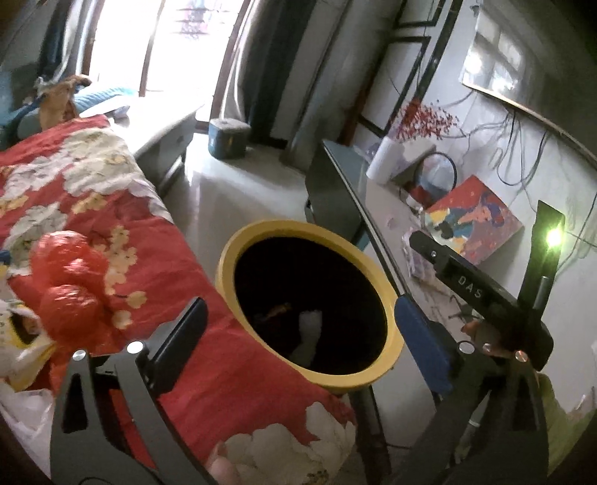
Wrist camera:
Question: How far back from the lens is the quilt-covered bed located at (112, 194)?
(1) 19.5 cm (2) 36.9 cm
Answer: 1

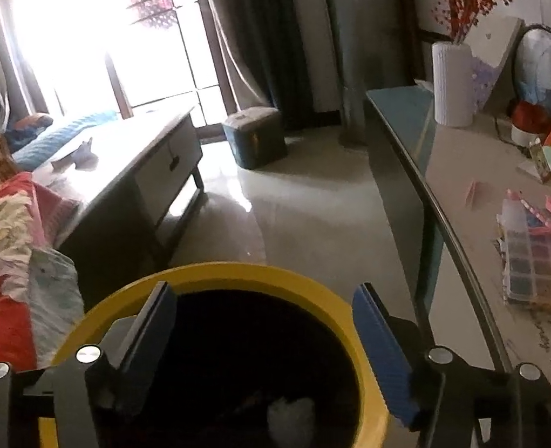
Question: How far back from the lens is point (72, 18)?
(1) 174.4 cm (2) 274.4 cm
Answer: 1

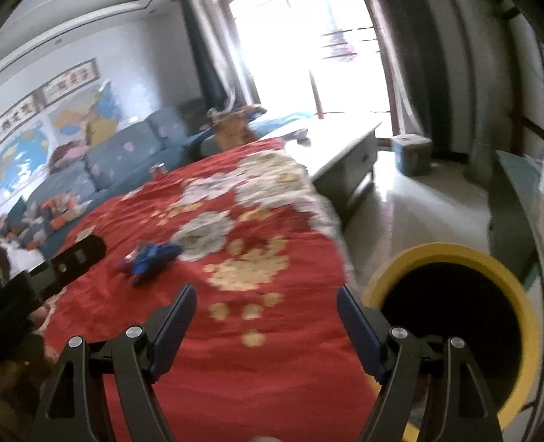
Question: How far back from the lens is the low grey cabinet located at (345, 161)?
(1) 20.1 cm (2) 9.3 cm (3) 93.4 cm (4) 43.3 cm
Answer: 3

